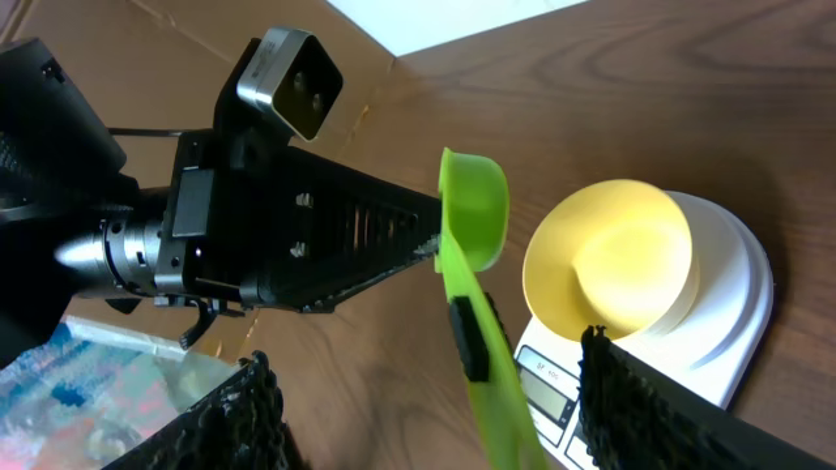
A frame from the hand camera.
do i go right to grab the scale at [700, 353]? Yes.
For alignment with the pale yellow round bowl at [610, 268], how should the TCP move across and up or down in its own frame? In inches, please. Right: 5.8 inches, down: 3.4 inches.
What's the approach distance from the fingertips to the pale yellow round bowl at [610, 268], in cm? 20.9 centimeters.
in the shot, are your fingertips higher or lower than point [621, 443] Higher.
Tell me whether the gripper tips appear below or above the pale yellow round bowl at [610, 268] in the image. Below.
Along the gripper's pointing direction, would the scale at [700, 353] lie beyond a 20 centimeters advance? No.
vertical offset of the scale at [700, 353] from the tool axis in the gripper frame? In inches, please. Down: 4.1 inches.
